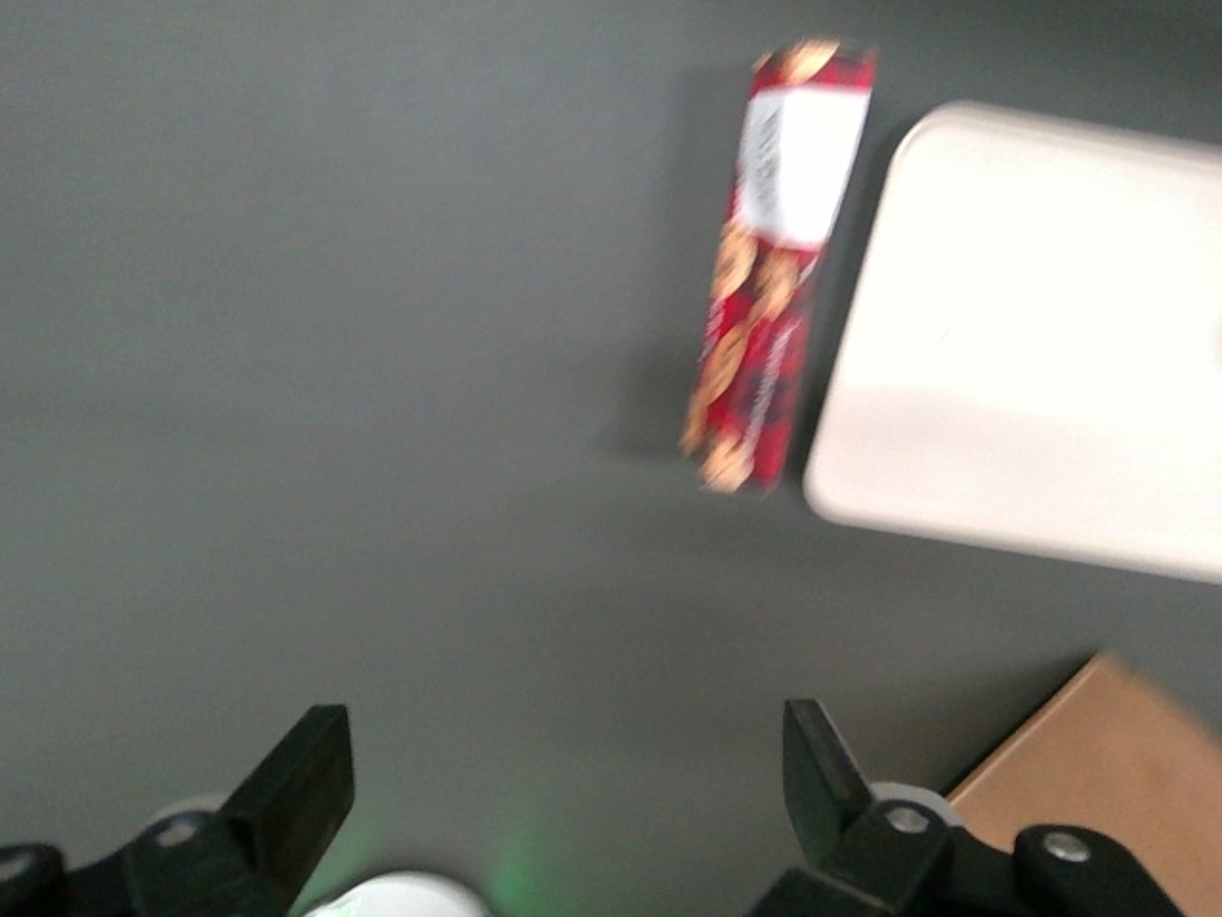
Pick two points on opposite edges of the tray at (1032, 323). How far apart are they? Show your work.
Real size ≈ 28.1 cm
Edges: (1010, 546), (1079, 124)
Size in pixels = √((1079 − 1010)² + (546 − 124)²) = 428 px
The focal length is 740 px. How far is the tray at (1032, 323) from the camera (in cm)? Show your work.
Depth = focal length × real size ÷ size in pixels = 740 × 28.1 ÷ 428 = 48.6 cm
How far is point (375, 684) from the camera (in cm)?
58.9
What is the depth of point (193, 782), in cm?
62.6
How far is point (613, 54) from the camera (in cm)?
43.3
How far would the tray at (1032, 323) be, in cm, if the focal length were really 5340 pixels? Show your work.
Depth = focal length × real size ÷ size in pixels = 5340 × 28.1 ÷ 428 = 350.6 cm
